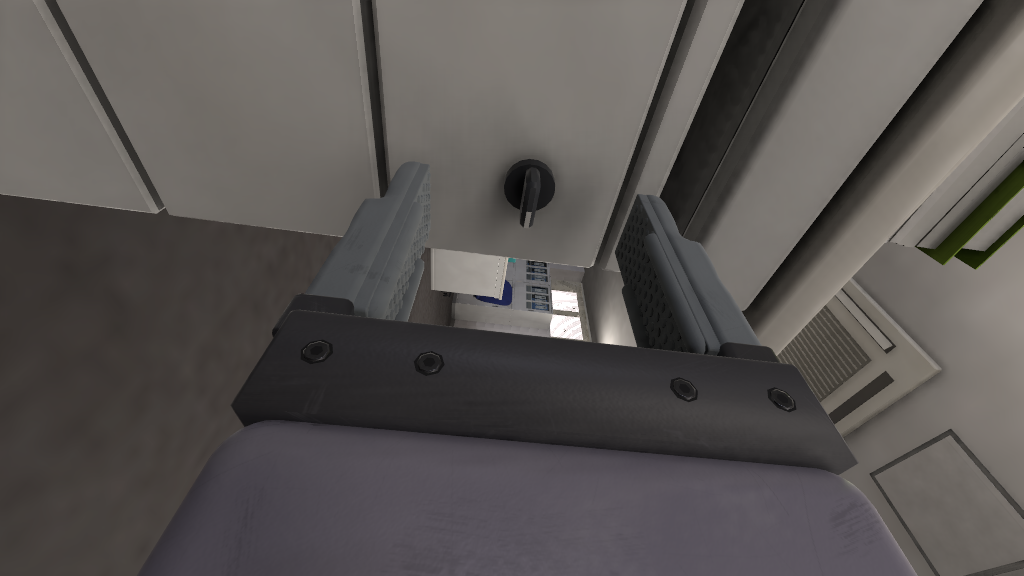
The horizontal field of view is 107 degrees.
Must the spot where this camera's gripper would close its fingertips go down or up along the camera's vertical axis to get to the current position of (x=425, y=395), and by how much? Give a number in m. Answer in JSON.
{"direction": "down", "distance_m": 0.046}

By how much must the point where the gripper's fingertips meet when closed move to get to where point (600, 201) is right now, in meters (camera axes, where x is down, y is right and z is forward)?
(-0.009, 0.033, 0.023)

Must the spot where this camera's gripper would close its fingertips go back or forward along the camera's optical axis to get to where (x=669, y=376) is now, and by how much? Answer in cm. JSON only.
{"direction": "back", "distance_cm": 8.3}

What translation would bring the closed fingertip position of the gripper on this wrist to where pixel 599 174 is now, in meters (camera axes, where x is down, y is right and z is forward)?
(-0.019, 0.031, 0.015)

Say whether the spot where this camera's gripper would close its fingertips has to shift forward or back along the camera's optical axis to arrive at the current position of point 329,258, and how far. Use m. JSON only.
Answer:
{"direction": "back", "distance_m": 0.058}

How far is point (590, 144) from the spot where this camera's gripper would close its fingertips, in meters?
0.039

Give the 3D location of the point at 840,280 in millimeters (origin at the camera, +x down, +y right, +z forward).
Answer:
(-4, 155, 181)

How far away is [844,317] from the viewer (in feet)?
7.145

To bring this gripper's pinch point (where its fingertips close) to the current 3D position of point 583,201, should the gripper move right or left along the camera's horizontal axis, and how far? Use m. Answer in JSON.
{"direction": "right", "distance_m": 0.026}

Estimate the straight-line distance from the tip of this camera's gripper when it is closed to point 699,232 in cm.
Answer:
8.5

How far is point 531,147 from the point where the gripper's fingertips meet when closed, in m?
0.029

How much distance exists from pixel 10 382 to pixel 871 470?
2.977 metres

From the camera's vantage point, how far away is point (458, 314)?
6.615 metres

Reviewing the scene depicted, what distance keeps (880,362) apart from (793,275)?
2.516 m

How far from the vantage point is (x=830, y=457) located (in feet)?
0.195

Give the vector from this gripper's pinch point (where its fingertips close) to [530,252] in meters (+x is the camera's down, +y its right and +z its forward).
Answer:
(0.012, 0.002, 0.043)

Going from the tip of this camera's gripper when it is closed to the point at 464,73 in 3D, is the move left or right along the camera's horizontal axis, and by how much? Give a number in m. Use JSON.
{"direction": "left", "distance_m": 0.024}

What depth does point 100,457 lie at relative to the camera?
0.558 meters

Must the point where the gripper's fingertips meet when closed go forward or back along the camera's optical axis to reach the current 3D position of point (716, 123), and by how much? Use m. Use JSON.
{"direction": "forward", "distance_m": 0.028}

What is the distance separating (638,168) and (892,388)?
2.561 meters
